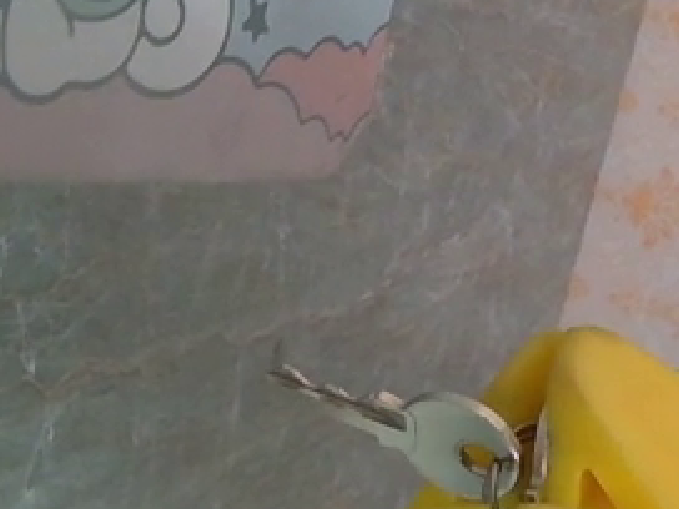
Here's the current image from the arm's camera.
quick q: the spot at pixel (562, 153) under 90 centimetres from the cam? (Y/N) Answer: Y.
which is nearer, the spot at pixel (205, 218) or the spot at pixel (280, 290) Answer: The spot at pixel (205, 218).
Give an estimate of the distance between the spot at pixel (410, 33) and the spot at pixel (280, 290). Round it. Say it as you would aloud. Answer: Ten centimetres.
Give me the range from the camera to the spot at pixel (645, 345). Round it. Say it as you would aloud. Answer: Sixty-seven centimetres.
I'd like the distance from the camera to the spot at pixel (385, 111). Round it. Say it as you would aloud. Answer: Thirty-four centimetres.
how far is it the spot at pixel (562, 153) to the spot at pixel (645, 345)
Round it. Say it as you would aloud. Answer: Twenty centimetres.
